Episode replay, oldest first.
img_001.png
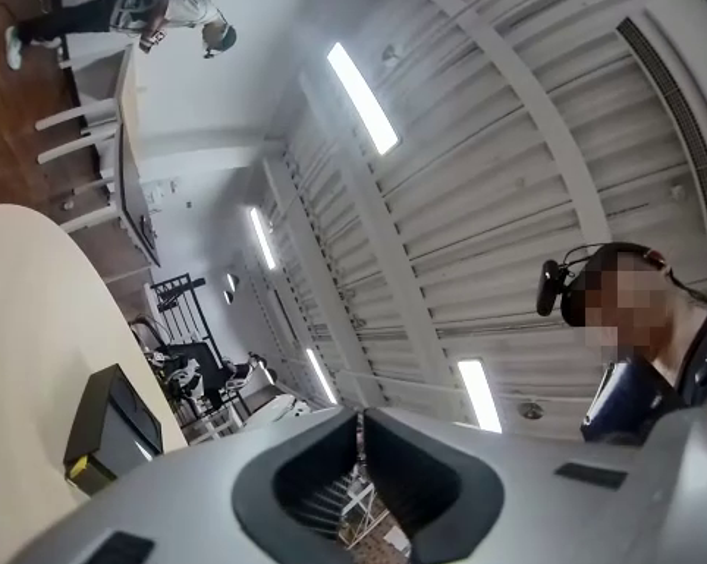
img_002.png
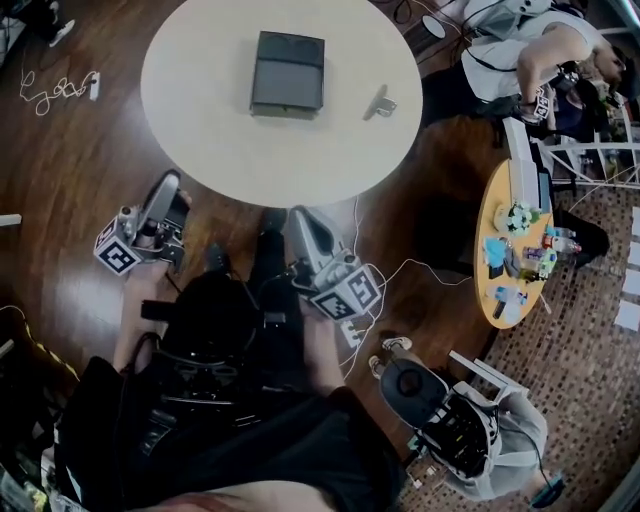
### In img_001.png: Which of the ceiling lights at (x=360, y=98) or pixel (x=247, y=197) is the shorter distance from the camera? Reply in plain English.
the ceiling lights at (x=360, y=98)

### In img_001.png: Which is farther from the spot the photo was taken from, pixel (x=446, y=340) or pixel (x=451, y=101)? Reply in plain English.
Pixel (x=446, y=340) sits farther back.

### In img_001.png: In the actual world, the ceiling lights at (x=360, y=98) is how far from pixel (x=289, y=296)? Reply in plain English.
Roughly 13.0 ft.

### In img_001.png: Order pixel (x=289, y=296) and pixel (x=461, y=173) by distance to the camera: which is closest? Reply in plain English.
I'd say pixel (x=461, y=173).

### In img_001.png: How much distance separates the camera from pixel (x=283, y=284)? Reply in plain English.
Depth: 15.3 ft.

